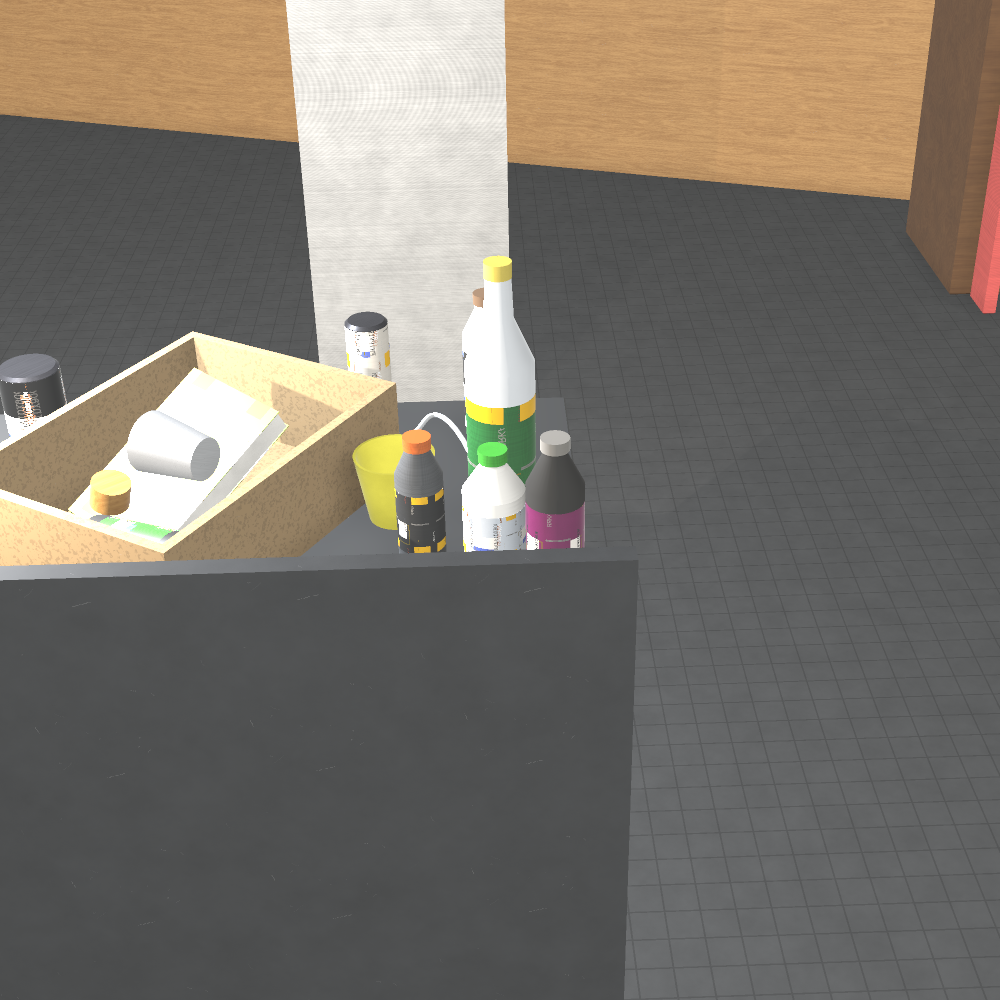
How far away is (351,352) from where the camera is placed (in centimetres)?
182.7

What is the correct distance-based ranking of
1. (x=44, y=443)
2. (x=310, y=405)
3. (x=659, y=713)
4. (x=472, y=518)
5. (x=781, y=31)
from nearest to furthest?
(x=472, y=518) < (x=44, y=443) < (x=310, y=405) < (x=659, y=713) < (x=781, y=31)

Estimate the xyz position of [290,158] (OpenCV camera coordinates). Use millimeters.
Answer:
(-695, -1134, 4959)

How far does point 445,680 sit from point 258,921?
0.33m

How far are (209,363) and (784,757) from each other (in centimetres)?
114.2

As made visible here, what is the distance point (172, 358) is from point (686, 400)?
1.83 meters

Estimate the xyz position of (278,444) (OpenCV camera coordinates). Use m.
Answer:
(-0.271, -0.068, 1.831)

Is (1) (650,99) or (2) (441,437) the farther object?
(1) (650,99)

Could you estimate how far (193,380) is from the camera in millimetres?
1700

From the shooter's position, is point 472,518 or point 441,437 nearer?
point 472,518

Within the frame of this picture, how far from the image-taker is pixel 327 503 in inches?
64.74

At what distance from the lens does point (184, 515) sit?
159.2 cm

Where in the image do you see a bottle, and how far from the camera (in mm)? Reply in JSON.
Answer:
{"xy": [500, 377], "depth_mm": 1568}

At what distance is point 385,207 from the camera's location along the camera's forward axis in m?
3.12

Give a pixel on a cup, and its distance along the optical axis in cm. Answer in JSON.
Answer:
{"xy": [171, 448], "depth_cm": 157.3}

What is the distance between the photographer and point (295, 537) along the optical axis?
63.21 inches

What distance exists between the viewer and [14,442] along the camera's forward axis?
160.7cm

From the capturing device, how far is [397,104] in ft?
9.88

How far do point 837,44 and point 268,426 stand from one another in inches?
127.47
